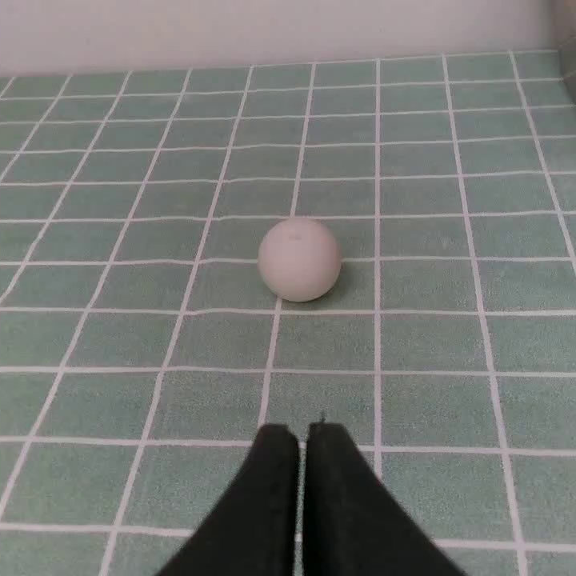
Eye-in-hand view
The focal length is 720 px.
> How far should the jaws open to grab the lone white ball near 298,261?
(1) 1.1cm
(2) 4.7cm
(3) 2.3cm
(2)
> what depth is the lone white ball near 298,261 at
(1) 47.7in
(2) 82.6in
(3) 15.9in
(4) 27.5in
(3)
